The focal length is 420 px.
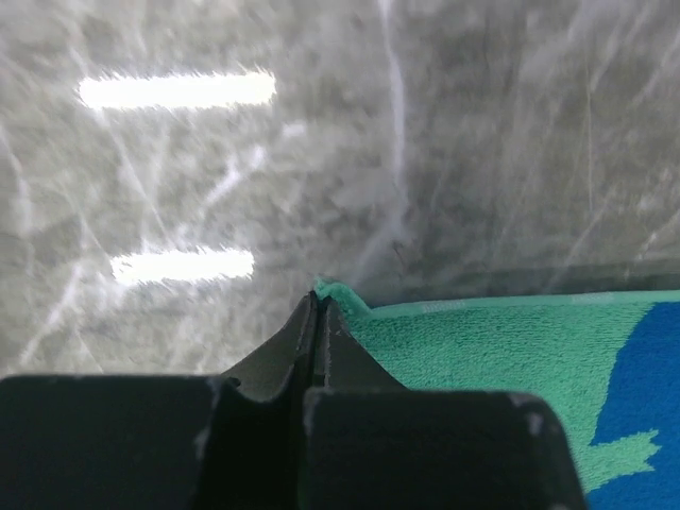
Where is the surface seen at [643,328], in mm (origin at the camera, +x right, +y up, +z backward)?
(120, -28, -162)

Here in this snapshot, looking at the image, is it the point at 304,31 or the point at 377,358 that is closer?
the point at 304,31

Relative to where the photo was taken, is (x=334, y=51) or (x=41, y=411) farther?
(x=334, y=51)

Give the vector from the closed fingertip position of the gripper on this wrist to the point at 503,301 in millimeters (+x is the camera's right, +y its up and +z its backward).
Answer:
(68, 1, -8)

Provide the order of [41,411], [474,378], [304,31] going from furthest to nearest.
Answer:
[474,378], [304,31], [41,411]

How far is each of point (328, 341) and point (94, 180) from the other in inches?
3.74

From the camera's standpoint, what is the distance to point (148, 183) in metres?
0.135

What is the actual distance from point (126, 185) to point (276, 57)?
63 mm

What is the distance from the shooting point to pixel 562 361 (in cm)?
16.7

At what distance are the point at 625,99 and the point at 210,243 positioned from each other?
144mm

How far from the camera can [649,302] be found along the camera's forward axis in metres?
0.158

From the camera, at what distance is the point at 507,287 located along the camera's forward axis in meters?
0.155

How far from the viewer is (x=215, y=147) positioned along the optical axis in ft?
0.431

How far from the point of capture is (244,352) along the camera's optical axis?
160 mm

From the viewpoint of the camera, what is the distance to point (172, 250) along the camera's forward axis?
143 mm

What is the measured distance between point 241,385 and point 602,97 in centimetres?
13.8

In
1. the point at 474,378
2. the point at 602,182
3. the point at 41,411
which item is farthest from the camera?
the point at 474,378

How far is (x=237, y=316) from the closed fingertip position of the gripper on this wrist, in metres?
0.032

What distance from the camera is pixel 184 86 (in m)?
0.124

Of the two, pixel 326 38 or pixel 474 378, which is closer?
pixel 326 38

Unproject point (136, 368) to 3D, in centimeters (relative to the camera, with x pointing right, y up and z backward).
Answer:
(-7.9, -4.3, -16.1)

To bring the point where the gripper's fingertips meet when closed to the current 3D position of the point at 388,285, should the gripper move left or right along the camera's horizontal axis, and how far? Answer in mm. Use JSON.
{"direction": "right", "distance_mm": 24}

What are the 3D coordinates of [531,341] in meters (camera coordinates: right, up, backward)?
(0.077, -0.033, -0.164)

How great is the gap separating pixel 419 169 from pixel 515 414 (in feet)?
0.373

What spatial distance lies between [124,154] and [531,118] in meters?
0.130

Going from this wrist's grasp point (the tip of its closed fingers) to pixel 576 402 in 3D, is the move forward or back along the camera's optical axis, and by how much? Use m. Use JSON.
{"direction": "forward", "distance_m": 0.025}

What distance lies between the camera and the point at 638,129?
13.5 centimetres
